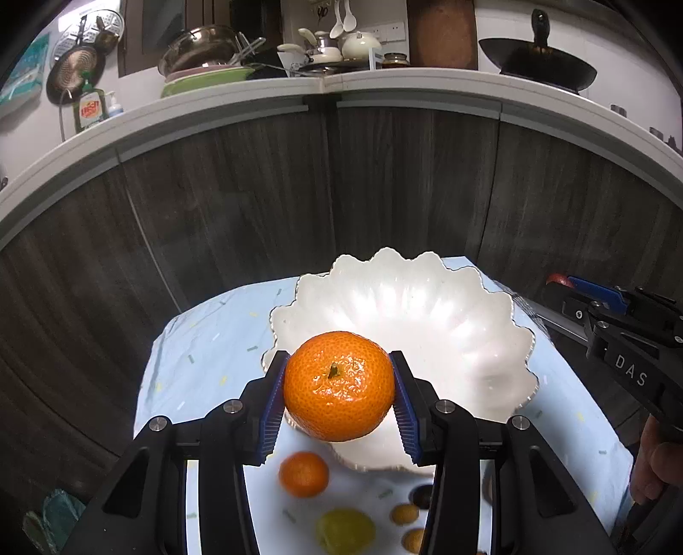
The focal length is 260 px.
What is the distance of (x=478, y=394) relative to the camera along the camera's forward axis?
23.5cm

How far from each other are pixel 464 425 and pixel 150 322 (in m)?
0.512

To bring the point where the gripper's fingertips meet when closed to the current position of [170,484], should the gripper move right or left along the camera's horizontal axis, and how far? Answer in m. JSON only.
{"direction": "left", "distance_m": 0.044}

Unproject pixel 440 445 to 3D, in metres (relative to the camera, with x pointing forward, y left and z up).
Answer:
(0.061, -0.029, -0.044)

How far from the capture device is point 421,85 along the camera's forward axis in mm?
320

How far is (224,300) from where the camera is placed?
15.61 inches

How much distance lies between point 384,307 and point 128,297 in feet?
1.396

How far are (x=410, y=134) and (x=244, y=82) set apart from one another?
315 millimetres

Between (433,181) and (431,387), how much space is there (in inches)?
17.62

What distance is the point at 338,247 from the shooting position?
72.5cm

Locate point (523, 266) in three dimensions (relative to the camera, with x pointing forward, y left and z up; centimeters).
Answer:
(39.0, -33.7, 4.3)

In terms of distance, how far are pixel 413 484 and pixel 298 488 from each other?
104mm

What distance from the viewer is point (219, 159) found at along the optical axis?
38.6cm

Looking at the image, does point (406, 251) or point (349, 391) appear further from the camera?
point (406, 251)

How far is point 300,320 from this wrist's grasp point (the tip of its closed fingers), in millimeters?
175

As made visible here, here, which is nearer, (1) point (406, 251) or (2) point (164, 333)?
(2) point (164, 333)

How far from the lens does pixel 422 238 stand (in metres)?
0.523

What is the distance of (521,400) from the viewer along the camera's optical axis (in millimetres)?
179

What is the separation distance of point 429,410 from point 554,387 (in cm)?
29.5

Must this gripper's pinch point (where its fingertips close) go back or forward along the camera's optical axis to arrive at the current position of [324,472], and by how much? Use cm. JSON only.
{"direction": "forward", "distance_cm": 5.2}

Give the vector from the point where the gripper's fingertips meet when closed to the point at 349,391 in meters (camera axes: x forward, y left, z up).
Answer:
(-0.046, -0.004, 0.000)

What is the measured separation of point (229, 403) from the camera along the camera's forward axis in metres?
0.074

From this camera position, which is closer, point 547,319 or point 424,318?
point 424,318

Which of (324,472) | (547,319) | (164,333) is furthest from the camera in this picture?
(547,319)

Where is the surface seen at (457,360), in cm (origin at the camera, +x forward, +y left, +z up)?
(28.0, -14.2, -8.4)

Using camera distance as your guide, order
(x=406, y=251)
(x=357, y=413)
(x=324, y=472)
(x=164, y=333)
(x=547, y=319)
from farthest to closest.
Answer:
(x=406, y=251), (x=547, y=319), (x=164, y=333), (x=324, y=472), (x=357, y=413)

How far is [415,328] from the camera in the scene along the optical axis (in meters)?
0.327
